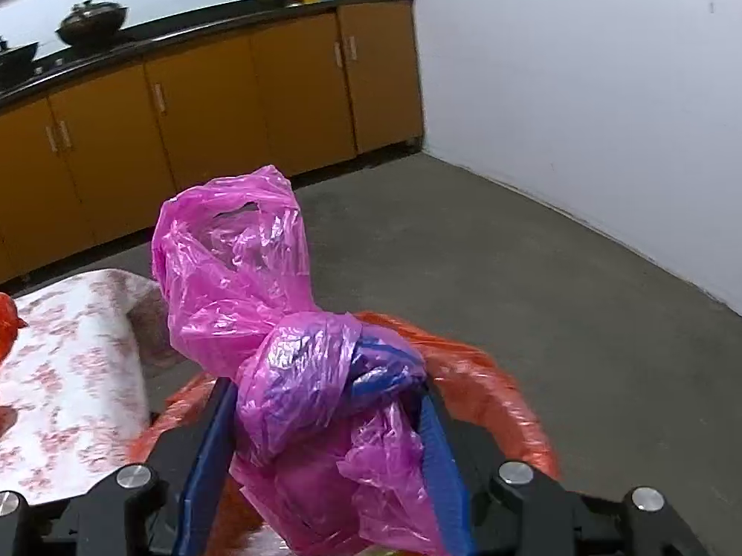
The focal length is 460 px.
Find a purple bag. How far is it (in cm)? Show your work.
Pixel: (328, 447)
Edge pixels: (237, 411), (399, 336)
Size in pixels = sqrt((399 - 237)^2 + (411 - 336)^2) = 179 px
Actual size: about 4.4 cm
Depth = focal length * actual size / size in pixels = 460 * 4.4 / 179 = 11.3 cm
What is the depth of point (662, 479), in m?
0.62
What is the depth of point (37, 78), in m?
1.34
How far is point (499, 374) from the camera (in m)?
0.32
